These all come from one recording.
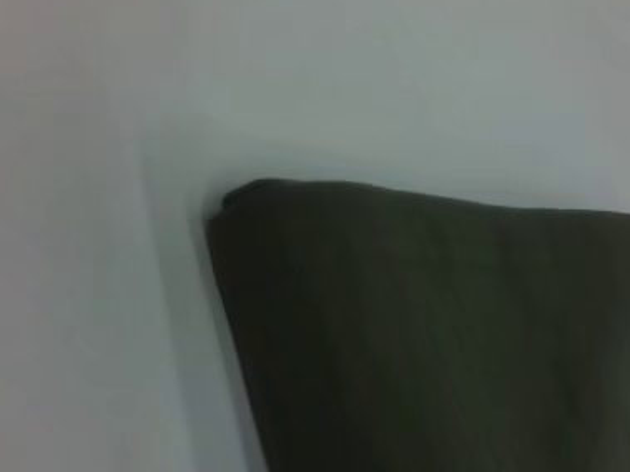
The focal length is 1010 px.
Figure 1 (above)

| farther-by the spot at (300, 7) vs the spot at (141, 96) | 6.9 centimeters |
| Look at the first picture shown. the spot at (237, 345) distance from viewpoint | 23.1 centimeters |
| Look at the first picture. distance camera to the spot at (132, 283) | 20.6 centimeters |
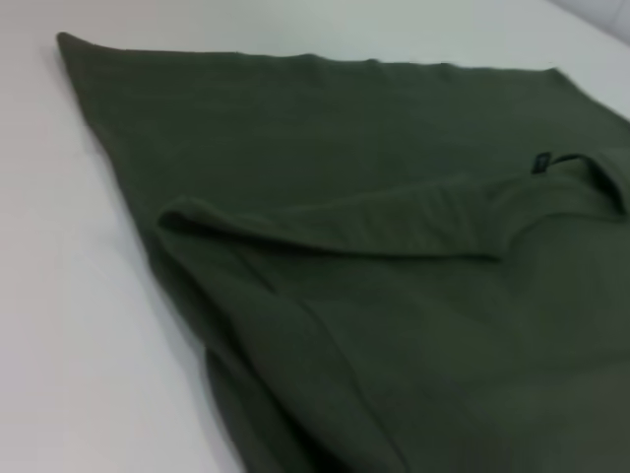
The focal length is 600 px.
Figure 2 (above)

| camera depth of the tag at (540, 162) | 45.2 centimeters |
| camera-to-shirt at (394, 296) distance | 30.1 centimeters |
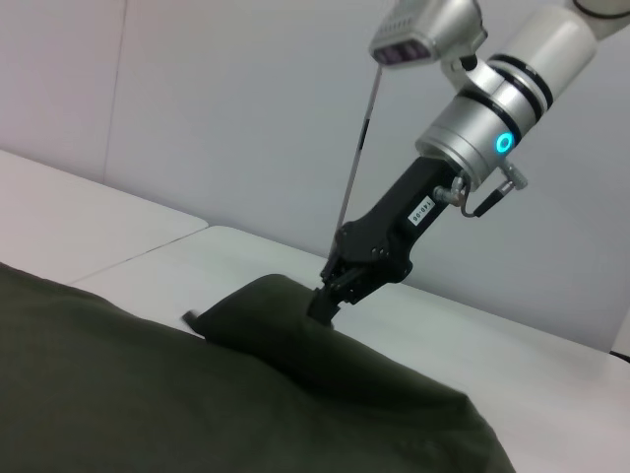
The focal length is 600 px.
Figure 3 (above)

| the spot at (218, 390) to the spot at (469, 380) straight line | 26.7 centimeters |
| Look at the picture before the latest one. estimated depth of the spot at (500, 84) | 59.4 centimeters |
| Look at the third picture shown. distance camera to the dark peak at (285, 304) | 49.9 centimeters |
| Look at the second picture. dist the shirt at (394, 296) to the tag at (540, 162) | 21.7 centimeters |
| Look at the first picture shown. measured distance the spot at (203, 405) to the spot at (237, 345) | 2.3 centimeters |
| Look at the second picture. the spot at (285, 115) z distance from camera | 42.9 centimeters |
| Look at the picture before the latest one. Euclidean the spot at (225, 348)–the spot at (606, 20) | 86.9 centimeters |
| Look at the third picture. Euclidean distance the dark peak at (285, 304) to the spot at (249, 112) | 41.1 centimeters |
